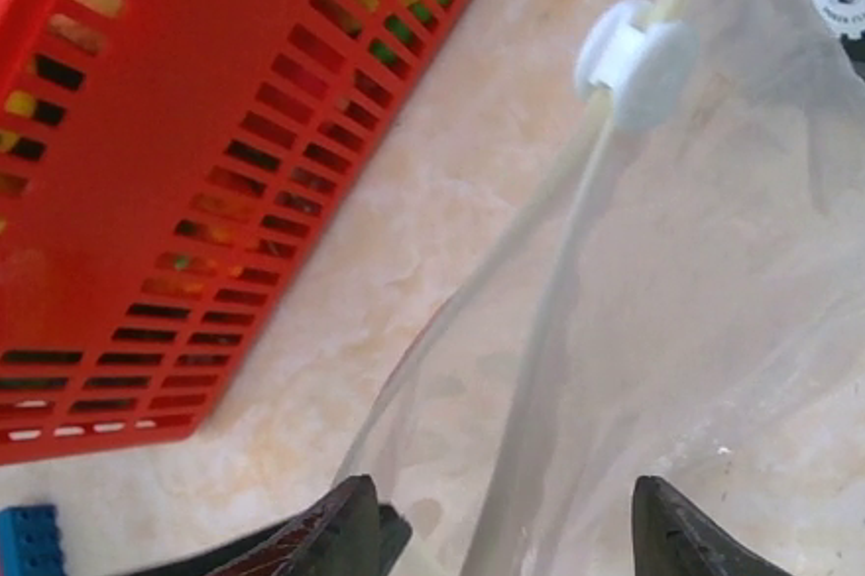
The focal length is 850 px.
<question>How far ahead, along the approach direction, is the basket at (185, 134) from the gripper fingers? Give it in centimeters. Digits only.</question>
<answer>23.8</answer>
